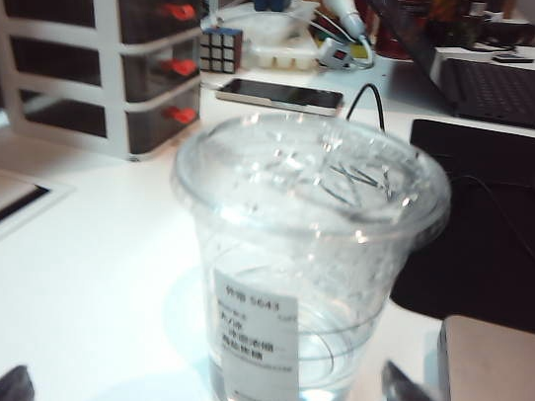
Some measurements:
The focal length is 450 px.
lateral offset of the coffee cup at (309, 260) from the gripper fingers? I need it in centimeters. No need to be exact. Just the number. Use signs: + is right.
3

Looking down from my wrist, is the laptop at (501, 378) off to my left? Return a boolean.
false

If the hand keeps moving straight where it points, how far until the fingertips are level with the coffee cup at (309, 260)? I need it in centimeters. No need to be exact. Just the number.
4

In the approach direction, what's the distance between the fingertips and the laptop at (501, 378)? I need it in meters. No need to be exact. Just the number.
0.08

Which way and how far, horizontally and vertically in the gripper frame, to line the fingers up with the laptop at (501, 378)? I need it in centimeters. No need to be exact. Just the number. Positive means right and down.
12, 9

